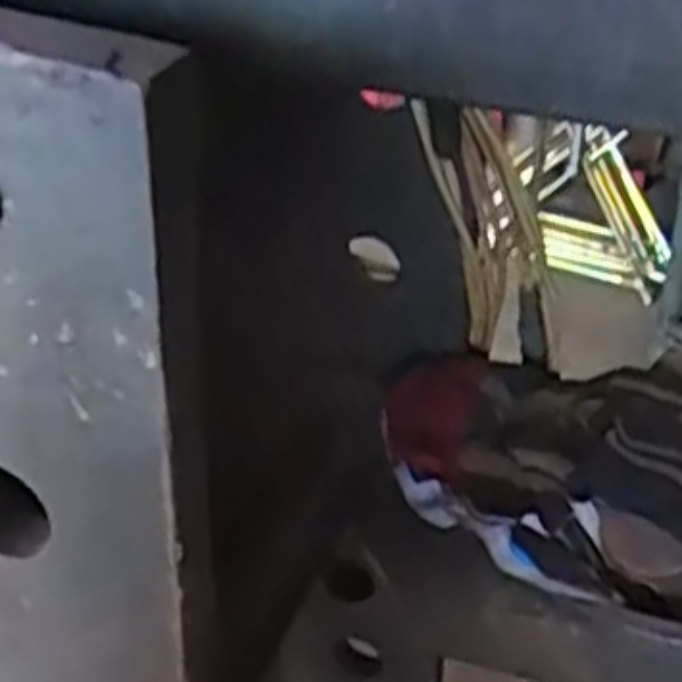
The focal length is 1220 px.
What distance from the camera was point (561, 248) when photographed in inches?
99.68

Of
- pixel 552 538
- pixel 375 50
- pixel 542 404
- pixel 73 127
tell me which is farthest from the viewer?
pixel 542 404

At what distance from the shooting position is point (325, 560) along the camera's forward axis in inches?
26.08

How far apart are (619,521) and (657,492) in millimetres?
29

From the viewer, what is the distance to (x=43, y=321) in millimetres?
277

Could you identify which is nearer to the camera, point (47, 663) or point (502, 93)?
point (502, 93)

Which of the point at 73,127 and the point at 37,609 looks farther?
the point at 37,609

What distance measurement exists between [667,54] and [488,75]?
4.4 centimetres

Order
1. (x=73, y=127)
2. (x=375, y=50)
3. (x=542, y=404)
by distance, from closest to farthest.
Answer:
(x=73, y=127) < (x=375, y=50) < (x=542, y=404)

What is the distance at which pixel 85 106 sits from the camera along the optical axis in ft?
0.800

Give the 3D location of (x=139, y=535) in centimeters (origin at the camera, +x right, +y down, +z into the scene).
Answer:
(-4.9, 4.7, 29.7)

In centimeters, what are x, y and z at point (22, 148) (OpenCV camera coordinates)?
(-6.7, -4.0, 25.4)

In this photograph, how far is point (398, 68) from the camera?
30.9 cm

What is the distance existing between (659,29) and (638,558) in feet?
0.928

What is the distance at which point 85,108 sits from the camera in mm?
244

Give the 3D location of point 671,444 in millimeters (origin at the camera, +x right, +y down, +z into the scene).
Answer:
(147, 46, 547)

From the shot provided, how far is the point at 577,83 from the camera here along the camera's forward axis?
0.292 metres

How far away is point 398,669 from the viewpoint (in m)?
0.747

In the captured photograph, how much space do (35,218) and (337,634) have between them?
54.0 centimetres

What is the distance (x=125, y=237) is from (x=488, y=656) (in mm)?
490

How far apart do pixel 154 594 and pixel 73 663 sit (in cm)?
5.2

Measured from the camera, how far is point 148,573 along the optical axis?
0.306 metres

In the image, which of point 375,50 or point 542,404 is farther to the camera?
point 542,404
